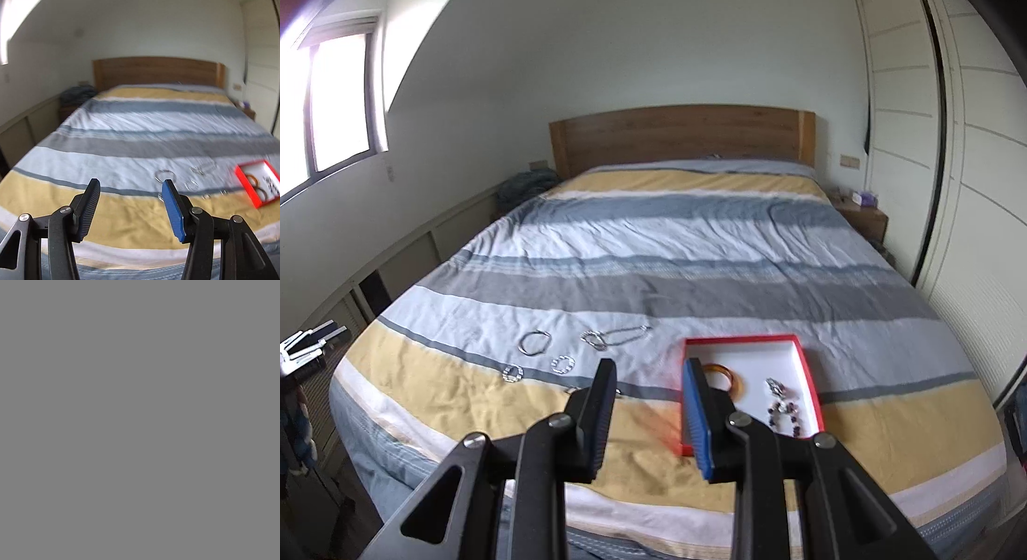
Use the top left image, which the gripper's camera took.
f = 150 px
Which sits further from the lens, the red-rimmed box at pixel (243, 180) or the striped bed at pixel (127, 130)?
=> Probably the striped bed.
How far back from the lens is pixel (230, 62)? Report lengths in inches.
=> About 65.3 in from the camera.
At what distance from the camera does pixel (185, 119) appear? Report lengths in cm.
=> The camera is 97.3 cm from pixel (185, 119).
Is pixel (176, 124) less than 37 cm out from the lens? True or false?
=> False.
